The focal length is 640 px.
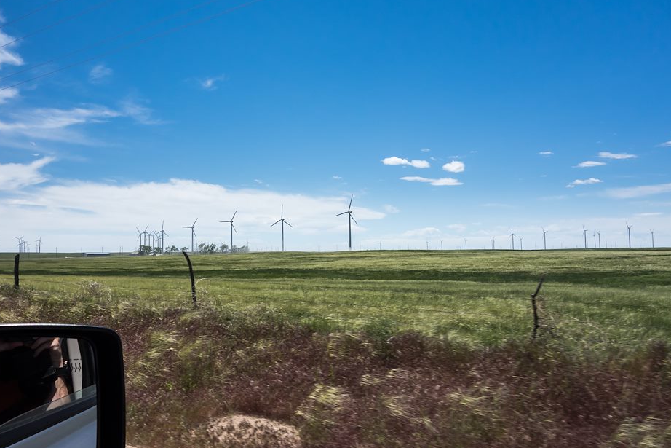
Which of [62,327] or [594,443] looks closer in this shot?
[62,327]

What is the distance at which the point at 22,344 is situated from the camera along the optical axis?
2429 mm

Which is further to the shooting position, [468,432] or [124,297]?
[124,297]

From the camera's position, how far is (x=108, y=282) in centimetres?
4156

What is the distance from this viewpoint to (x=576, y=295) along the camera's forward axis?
2728cm

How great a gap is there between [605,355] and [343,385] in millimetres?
3544

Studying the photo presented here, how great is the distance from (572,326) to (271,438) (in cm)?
495

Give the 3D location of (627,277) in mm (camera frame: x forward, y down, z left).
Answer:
(41351, 3376, -18390)

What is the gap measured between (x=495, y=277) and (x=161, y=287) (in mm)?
22508

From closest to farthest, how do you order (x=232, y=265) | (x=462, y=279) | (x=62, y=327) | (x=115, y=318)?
(x=62, y=327) → (x=115, y=318) → (x=462, y=279) → (x=232, y=265)

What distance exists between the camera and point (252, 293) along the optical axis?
2719 cm

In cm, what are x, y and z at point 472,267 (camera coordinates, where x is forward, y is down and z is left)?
(5343, 358, -1126)

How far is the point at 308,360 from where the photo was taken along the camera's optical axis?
401 inches

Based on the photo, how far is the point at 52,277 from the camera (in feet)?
181

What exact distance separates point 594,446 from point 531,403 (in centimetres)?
104

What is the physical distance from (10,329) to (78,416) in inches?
33.1

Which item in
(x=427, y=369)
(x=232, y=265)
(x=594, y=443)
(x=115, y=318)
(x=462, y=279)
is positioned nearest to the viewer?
(x=594, y=443)

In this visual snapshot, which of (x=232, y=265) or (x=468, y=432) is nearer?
(x=468, y=432)

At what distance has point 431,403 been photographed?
8064mm

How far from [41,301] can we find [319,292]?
13.9 metres

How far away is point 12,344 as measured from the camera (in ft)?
7.71

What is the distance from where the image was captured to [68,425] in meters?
2.85

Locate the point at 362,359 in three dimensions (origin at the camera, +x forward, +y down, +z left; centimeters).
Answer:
(991, 207, -41)
